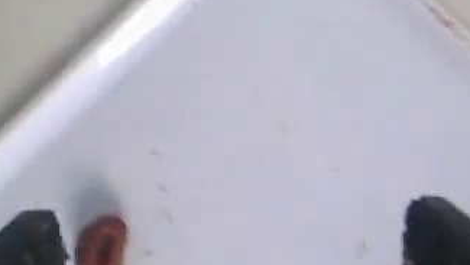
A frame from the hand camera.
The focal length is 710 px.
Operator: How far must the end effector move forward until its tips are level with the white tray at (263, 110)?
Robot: Looks like 17.7 cm.
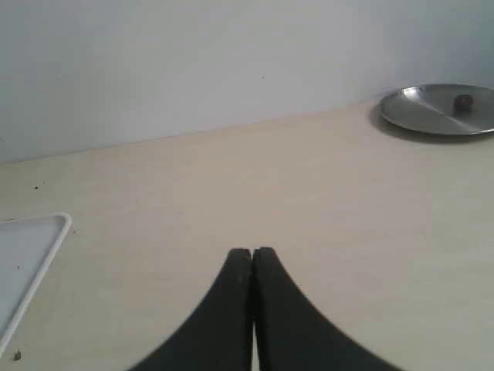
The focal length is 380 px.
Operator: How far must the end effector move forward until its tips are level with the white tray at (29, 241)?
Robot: Looks like 29.8 cm.
